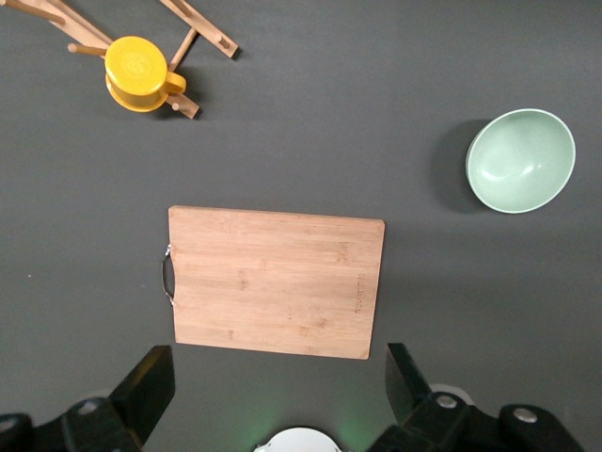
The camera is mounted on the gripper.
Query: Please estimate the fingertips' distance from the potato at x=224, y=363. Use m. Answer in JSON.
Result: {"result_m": null}
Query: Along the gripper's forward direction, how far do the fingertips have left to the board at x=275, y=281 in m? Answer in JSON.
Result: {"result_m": 0.412}
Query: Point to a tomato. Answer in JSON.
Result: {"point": null}
